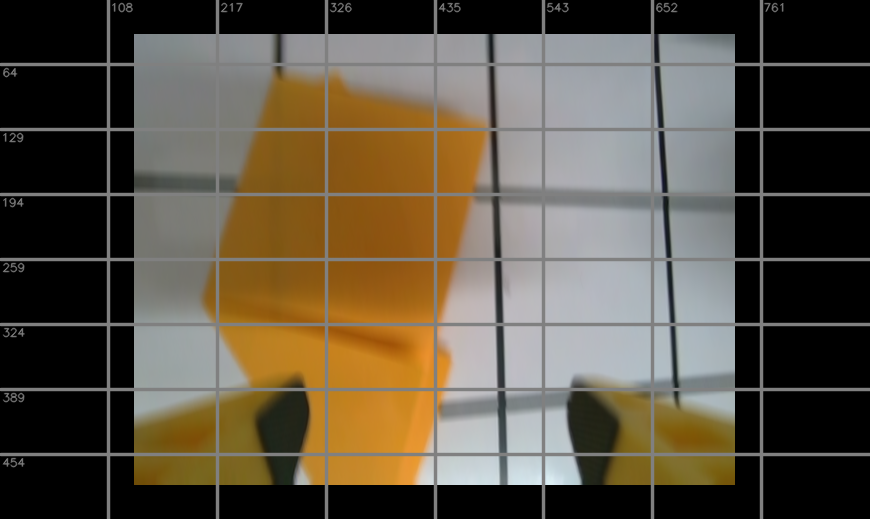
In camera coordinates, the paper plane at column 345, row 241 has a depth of 6.4 inches.
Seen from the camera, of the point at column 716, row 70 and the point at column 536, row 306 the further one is the point at column 716, row 70.
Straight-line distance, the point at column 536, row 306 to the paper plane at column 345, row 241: 3.8 inches.
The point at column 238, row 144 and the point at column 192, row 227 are 1.5 inches apart.
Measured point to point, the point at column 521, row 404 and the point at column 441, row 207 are 4.0 inches apart.
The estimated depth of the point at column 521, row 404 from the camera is 6.9 inches.
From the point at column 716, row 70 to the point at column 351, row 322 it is 9.9 inches.
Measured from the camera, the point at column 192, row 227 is 5.9 inches away.
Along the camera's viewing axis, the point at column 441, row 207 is 6.7 inches out.
